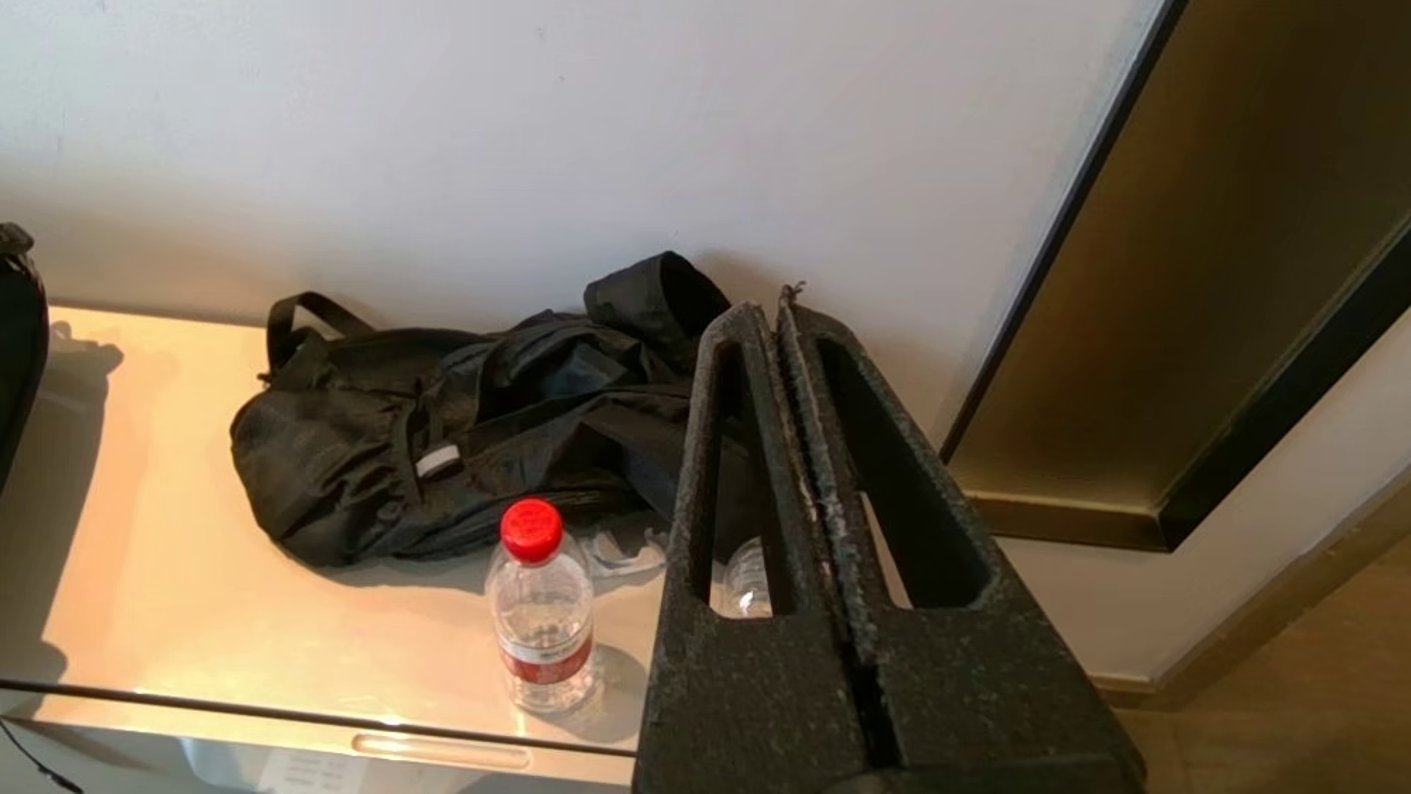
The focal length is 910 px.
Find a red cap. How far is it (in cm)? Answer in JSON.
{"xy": [534, 522], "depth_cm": 51.3}
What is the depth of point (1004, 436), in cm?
101.2
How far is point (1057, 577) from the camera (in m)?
1.303
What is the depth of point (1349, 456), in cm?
103.4
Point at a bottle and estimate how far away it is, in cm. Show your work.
Position in the image: (540, 588)
Edge pixels: (493, 616), (592, 593)
Size in the image = sqrt((592 - 493)^2 + (616 - 593)^2) = 102 px
Physical size ≈ 6.1 cm
Distance from the camera = focal length * physical size / size in the image = 910 * 6.1 / 102 = 54.4 cm
